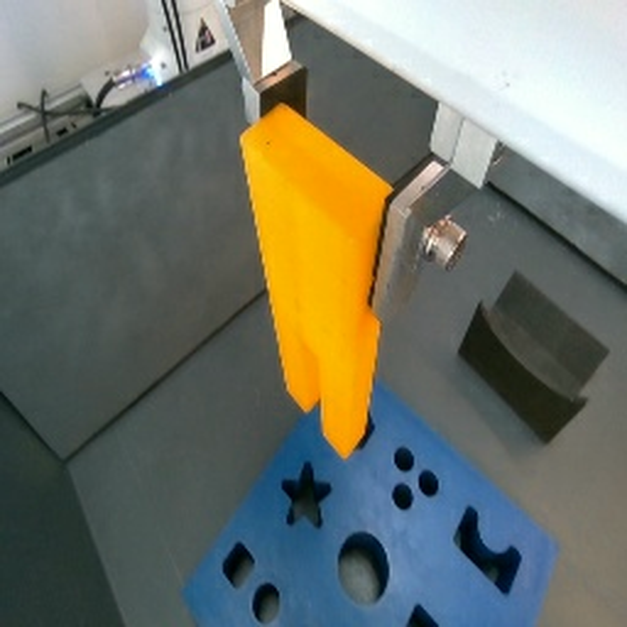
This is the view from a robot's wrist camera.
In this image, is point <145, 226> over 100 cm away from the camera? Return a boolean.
false

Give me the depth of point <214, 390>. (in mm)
450 mm

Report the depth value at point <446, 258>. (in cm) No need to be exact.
11 cm

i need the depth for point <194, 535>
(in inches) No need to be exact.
15 in

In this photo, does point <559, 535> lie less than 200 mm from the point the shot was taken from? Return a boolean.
false

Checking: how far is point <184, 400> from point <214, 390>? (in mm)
34 mm

